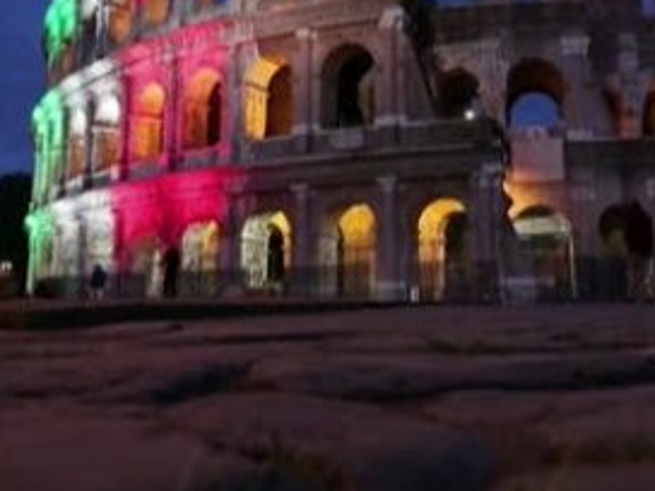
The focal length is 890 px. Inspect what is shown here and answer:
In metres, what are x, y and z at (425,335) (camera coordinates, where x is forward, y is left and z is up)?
(4.30, -0.47, -0.43)

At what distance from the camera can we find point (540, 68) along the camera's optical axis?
27553 mm

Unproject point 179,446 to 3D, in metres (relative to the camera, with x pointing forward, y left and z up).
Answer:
(1.53, 0.23, -0.32)

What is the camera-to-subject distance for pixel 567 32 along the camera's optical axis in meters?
25.7

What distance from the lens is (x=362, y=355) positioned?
3.05 meters

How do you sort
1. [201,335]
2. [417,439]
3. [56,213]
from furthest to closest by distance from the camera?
[56,213], [201,335], [417,439]

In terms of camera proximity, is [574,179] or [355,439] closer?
[355,439]

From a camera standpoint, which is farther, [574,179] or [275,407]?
[574,179]

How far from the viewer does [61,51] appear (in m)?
34.1

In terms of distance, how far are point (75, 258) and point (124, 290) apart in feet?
9.93

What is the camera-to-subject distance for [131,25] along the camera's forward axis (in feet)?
97.3

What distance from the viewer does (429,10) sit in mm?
27065

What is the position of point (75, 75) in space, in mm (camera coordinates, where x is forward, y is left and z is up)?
(31114, 8064, 5626)

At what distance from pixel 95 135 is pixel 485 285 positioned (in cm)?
1549

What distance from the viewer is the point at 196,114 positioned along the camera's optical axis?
2733 centimetres

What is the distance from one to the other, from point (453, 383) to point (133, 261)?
26237 mm

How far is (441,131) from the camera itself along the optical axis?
21.8 meters

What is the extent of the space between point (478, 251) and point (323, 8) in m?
7.87

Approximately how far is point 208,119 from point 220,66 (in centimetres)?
335

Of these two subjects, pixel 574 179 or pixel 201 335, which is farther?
pixel 574 179

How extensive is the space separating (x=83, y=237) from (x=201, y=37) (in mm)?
7851

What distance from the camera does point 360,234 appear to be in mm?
26280

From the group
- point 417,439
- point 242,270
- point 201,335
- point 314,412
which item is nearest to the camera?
point 417,439
